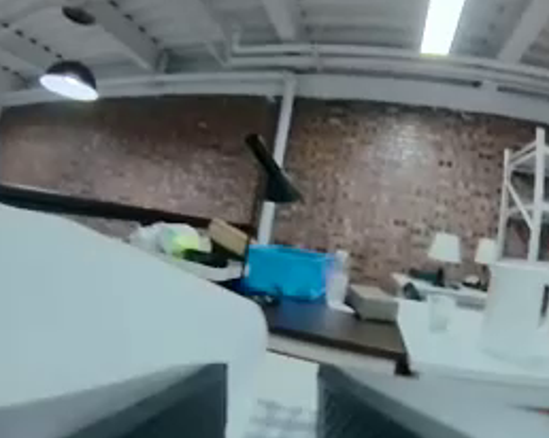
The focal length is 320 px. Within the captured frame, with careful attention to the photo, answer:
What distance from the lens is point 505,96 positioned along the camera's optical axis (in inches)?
99.86

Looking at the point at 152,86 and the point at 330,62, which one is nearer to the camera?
the point at 330,62

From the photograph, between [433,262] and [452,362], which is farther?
[433,262]

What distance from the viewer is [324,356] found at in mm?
718

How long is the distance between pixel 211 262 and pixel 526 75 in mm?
2976

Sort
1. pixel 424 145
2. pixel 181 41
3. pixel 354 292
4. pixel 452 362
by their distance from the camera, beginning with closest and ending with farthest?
pixel 452 362, pixel 354 292, pixel 424 145, pixel 181 41

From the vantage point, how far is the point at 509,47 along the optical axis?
1.949 metres

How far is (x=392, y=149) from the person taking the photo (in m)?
2.852

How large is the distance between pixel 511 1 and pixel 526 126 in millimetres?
1213

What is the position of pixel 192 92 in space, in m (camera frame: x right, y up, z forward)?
(-0.960, 1.487, 3.546)

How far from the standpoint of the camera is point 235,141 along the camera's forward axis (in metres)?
3.335

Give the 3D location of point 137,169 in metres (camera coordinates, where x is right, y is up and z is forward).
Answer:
(-1.672, 0.608, 3.696)

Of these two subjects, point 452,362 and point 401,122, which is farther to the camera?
point 401,122

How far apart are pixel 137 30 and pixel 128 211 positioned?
9.252 feet

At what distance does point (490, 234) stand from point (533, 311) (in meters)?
2.255

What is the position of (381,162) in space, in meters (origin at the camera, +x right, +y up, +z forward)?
(0.999, 0.523, 2.872)

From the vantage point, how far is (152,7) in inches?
110.40

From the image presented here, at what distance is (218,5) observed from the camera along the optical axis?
8.664ft

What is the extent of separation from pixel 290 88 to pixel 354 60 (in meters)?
0.688

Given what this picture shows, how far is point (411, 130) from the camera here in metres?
2.815

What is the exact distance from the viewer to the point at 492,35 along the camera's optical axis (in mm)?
2178

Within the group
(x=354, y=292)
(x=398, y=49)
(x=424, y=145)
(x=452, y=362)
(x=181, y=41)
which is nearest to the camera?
(x=452, y=362)

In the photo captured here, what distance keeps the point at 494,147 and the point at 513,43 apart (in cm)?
97.9
